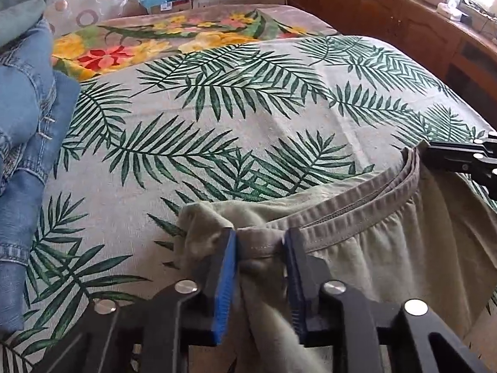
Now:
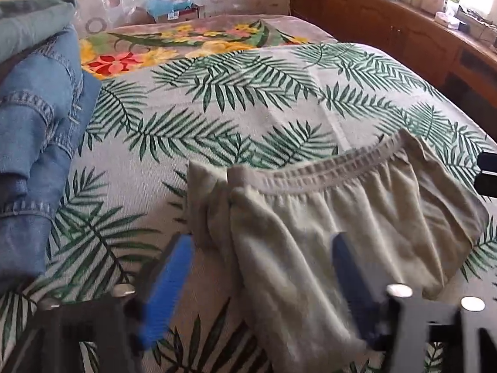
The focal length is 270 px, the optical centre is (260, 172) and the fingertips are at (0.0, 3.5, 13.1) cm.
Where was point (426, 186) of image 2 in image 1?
[455, 214]
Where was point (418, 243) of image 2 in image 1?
[448, 284]
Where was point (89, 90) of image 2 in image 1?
[65, 96]
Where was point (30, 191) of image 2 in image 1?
out of view
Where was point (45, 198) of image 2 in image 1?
[15, 240]
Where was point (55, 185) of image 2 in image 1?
[25, 221]
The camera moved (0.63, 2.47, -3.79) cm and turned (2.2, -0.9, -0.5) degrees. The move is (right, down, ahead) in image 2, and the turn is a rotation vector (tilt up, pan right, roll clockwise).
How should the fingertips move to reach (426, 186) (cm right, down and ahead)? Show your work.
In image 1: (455, 214)
Lens distortion: too large to triangulate
Estimated depth ≈ 18.7 cm
Right of the camera ≈ 13.3 cm
Down from the camera ≈ 1.2 cm
From the fingertips = (right, down, depth) − fingertips = (13.3, 1.2, 18.7) − (0.0, 3.5, 13.1) = (13.3, -2.3, 5.6) cm
Would closing now pinch that exact spot? no
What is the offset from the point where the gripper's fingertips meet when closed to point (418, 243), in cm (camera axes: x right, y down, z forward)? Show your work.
In image 1: (448, 284)
Lens distortion: too large to triangulate
Estimated depth ≈ 15.6 cm
Right of the camera ≈ 10.8 cm
Down from the camera ≈ 4.9 cm
From the fingertips = (right, down, depth) − fingertips = (10.8, 4.9, 15.6) − (0.0, 3.5, 13.1) = (10.8, 1.4, 2.5) cm
Would closing now pinch that exact spot? no
